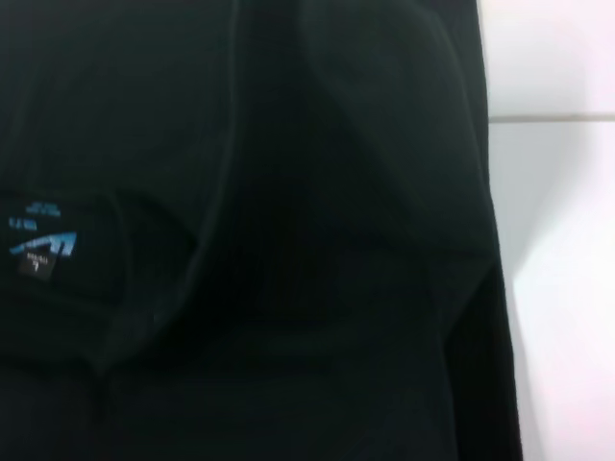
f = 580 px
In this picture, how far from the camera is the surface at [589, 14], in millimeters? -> 322 millimeters, roughly.
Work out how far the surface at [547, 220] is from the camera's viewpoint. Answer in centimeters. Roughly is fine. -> Depth: 26 centimeters.
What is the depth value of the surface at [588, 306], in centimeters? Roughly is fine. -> About 23 centimeters.
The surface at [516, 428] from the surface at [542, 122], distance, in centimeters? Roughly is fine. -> Roughly 15 centimeters in a straight line.
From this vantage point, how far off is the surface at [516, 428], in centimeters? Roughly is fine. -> That's 21 centimeters.
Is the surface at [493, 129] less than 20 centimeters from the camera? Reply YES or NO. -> NO.
